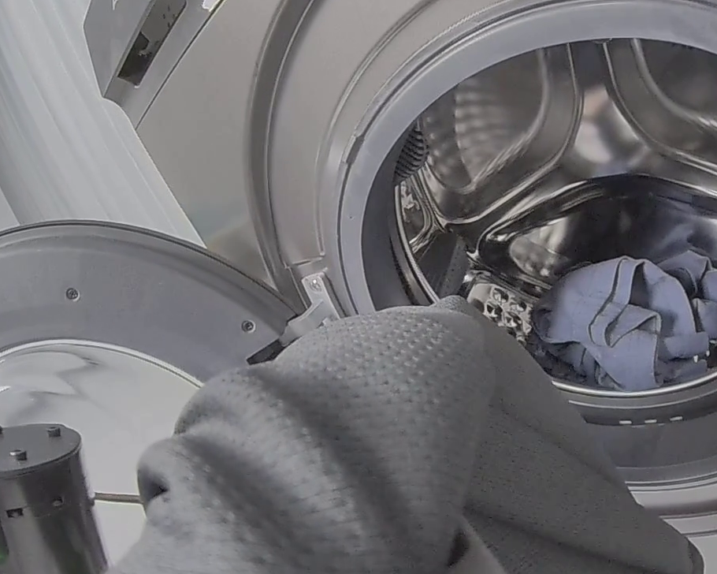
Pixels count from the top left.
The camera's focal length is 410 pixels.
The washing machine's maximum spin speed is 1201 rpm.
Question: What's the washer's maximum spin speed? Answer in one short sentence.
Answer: Its maximum spin speed is 1201 rpm.

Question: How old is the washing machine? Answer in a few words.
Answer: Can't tell from the photo.

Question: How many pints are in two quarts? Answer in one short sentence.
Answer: There are four pints in two quarts.

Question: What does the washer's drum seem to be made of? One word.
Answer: Metal

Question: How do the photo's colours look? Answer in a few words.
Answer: Muted and mostly grey.

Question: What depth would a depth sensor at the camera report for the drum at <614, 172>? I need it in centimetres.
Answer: 39.0 centimetres

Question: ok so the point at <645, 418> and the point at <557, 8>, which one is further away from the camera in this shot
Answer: the point at <645, 418>

